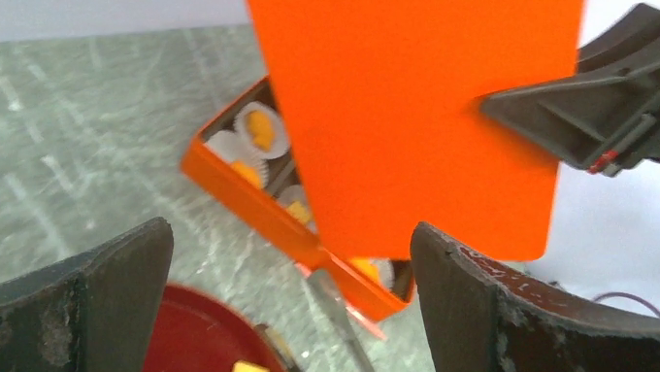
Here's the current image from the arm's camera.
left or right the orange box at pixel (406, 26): Right
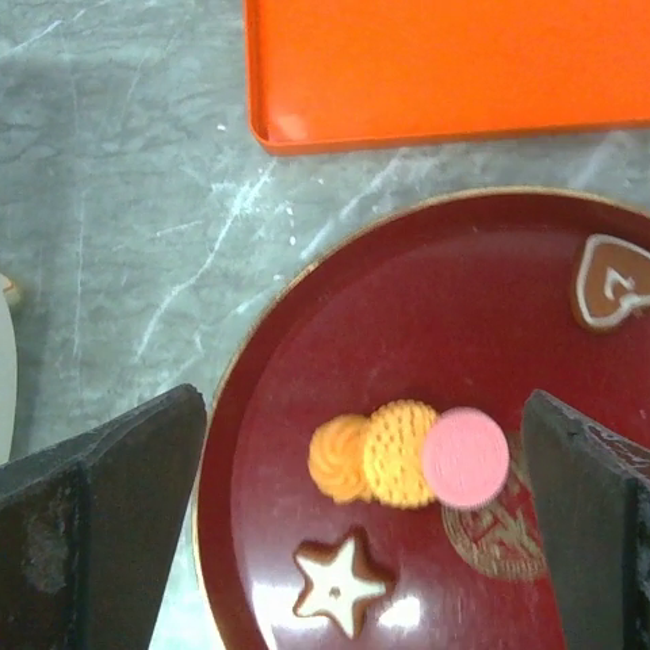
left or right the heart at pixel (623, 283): Right
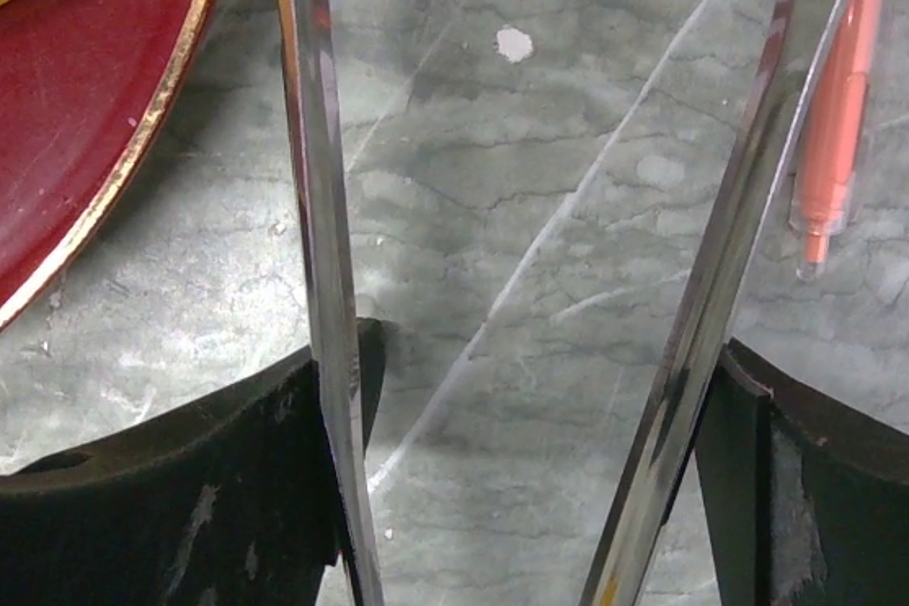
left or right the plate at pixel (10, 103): Left
